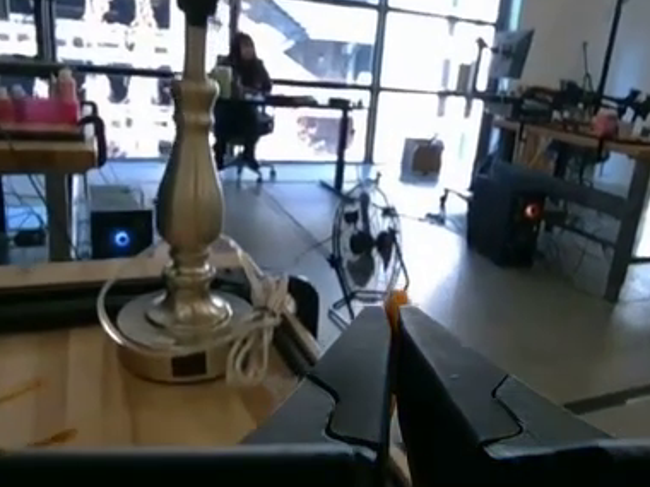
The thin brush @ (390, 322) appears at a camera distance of 0.10 m.
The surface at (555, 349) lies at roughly 2.32 m from the camera.
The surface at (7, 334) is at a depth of 0.54 m.
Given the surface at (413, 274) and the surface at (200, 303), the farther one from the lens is the surface at (413, 274).
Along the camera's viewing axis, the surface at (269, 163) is 4.67 m out.
